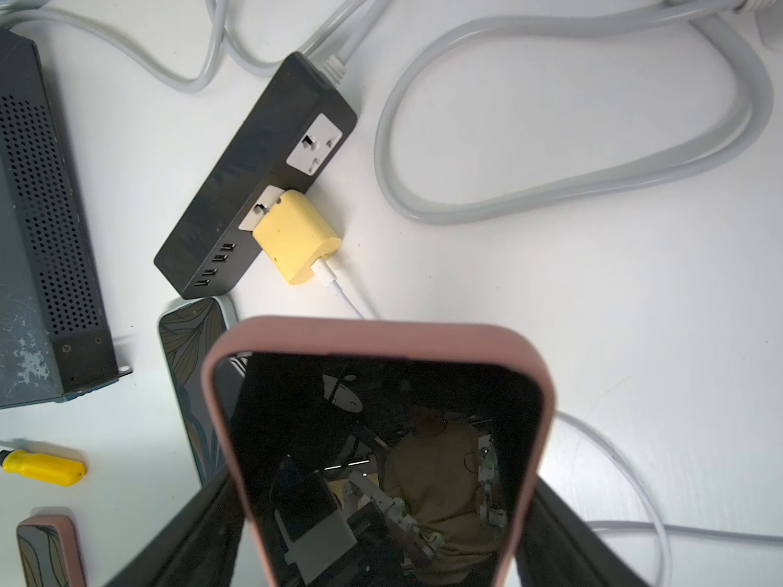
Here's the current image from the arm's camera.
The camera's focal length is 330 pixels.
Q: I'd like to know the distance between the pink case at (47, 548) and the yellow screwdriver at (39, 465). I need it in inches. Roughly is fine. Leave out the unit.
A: 3
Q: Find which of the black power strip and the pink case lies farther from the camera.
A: pink case
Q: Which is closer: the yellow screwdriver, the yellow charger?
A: yellow charger
